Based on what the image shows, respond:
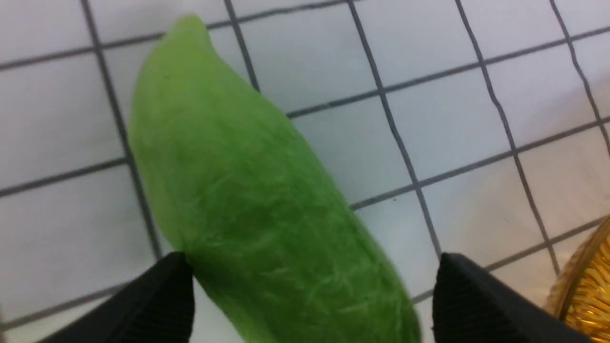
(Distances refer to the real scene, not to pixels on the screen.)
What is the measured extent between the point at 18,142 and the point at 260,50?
0.084 m

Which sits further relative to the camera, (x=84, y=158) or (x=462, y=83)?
(x=462, y=83)

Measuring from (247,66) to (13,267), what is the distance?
9.7cm

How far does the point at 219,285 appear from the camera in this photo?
0.111m

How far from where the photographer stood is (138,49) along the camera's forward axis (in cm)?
14.6

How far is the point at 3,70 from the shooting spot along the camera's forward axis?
135 mm

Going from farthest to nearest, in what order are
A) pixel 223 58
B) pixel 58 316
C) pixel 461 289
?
1. pixel 223 58
2. pixel 58 316
3. pixel 461 289

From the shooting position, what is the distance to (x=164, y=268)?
0.102 meters

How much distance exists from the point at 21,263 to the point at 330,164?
101 mm

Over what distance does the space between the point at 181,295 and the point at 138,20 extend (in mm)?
98

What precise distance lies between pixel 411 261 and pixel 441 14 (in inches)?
4.17

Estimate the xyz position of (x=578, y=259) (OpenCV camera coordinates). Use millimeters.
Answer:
(86, 26, 137)

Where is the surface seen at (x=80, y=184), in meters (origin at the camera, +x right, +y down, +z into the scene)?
(-0.070, 0.002, 0.134)

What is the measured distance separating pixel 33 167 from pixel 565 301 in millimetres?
167

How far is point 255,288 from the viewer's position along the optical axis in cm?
10.5

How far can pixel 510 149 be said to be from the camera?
178 mm

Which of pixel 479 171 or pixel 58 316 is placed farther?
pixel 479 171

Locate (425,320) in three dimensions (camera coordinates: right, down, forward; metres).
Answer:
(0.042, 0.052, 0.155)

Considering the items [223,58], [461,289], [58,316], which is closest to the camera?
[461,289]

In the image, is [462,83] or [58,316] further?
[462,83]

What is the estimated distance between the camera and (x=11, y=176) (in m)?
0.129

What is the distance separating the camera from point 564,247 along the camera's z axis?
17.6 cm

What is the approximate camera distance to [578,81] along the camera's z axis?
196 millimetres
